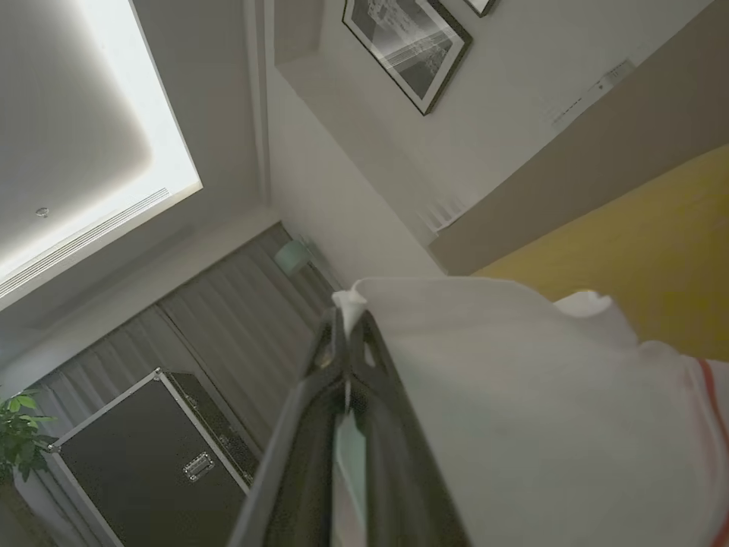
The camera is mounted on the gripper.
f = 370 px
The depth of the surface at (237, 231) is 3.59 meters.
The camera is separated from the surface at (465, 190) by 1.82 meters.
The scene depth at the surface at (75, 521) is 2.64 meters.
Seen from the camera, the surface at (229, 150) lies at a depth of 2.72 meters.
